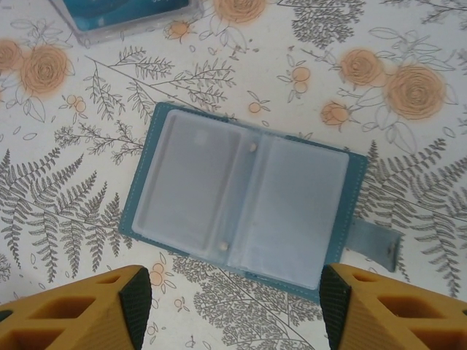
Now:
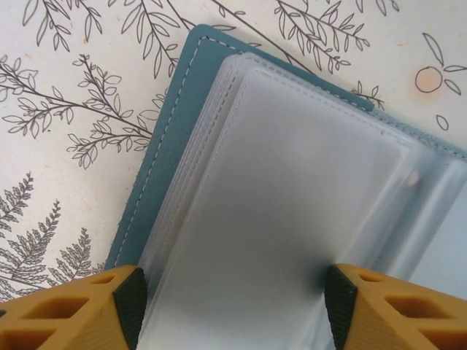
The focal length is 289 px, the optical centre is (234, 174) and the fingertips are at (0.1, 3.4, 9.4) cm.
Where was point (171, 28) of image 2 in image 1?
[150, 105]
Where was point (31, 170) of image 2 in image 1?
[96, 169]
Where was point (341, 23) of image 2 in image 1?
[214, 93]
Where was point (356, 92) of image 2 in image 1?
[225, 117]
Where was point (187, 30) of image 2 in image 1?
[156, 105]
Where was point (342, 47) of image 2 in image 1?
[216, 101]
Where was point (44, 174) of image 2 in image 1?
[101, 170]
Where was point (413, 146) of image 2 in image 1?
[246, 131]
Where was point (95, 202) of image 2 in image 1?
[121, 179]
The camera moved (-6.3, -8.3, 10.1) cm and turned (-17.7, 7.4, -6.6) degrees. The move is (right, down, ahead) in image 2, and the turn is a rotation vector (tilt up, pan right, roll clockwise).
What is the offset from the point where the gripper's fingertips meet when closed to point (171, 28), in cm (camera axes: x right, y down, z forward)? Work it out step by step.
In image 1: (150, 105)
Lens distortion: small
Without the rotation = (150, 105) rotated by (17.7, -7.4, 6.6) degrees = (108, -21)
Disparity in x = 108 - 171 = -63 px
Pixels from centre = 108 - 234 = -126 px
Depth = (focal length * move right - pixels from centre * move ahead) / disparity = (289 * (-6.3) - (-126) * 10.1) / (-63) = (-1820.7 - (-1272.6)) / (-63) = -548.1 / (-63) = 8.7 cm
Right of the camera = (x - centre x) * depth / focal length = (171 - 234) * 8.7 / 289 = -1.9 cm
Down from the camera = (y - centre y) * depth / focal length = (28 - 174) * 8.7 / 289 = -4.4 cm
From the fingertips = (right, down, depth) - fingertips = (-1.9, -4.4, 8.7) - (0.1, 3.4, 9.4) = (-2.0, -7.8, -0.7) cm
Is that point where the fingertips would close? no
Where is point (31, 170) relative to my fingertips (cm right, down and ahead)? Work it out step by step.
In image 1: (96, 169)
Lens distortion: small
Without the rotation = (96, 169) rotated by (17.7, -7.4, 6.6) degrees = (42, 51)
Disparity in y = 51 - 170 = -119 px
Pixels from centre = 51 - 174 = -123 px
Depth = (focal length * move down - pixels from centre * move ahead) / disparity = (289 * (-8.3) - (-123) * 10.1) / (-119) = (-2398.7 - (-1242.3)) / (-119) = -1156.4 / (-119) = 9.7 cm
Right of the camera ~ -7.0 cm
Down from the camera ~ -0.1 cm
From the fingertips = (right, down, depth) - fingertips = (-7.0, -0.1, 9.7) - (0.1, 3.4, 9.4) = (-7.1, -3.5, 0.3) cm
Is that point where the fingertips would close? no
